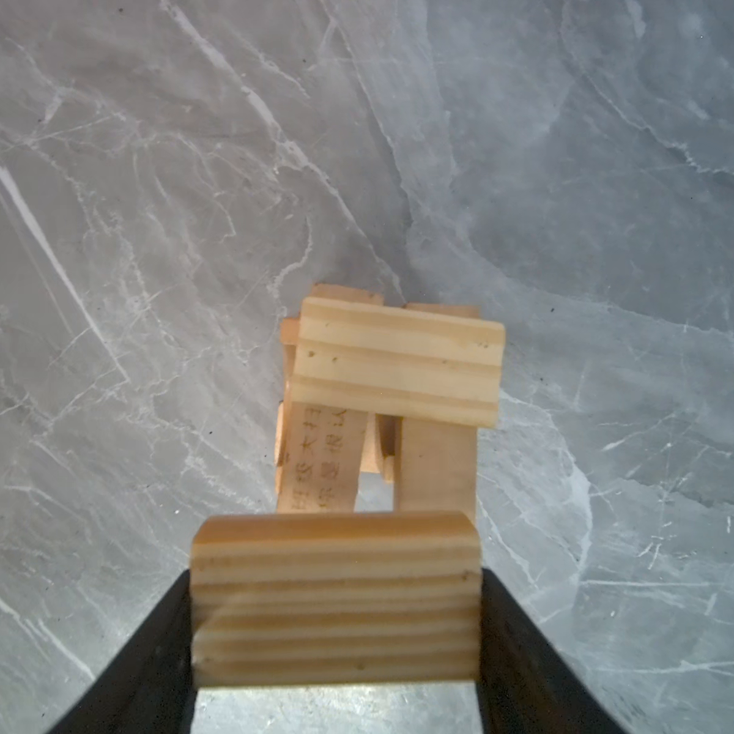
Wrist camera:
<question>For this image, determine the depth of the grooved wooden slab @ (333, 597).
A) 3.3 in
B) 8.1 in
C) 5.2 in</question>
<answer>A)</answer>
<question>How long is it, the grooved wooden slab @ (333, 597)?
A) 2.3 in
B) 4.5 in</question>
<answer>A)</answer>
